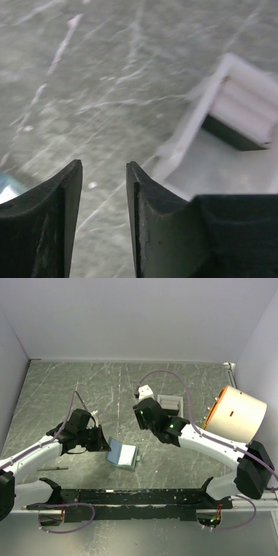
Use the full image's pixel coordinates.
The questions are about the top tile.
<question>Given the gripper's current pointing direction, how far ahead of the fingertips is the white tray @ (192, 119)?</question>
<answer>Approx. 8.6 cm</answer>
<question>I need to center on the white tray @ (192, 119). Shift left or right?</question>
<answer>Right</answer>
